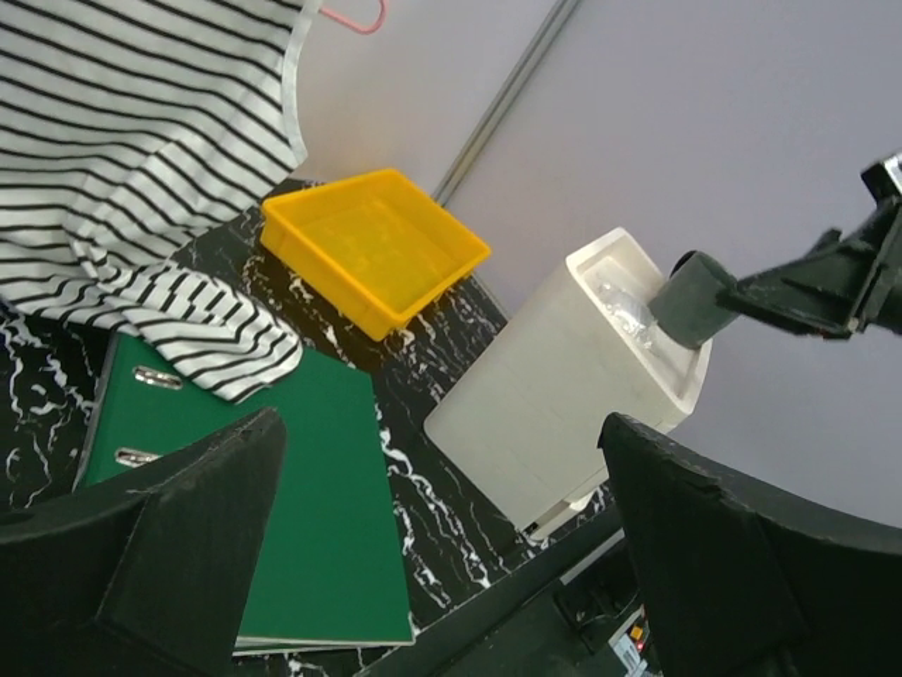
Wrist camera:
Q: how far are the fingertips from the fabric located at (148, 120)? A rough figure will do. Tell me briefly.
Looks like 0.44 m.
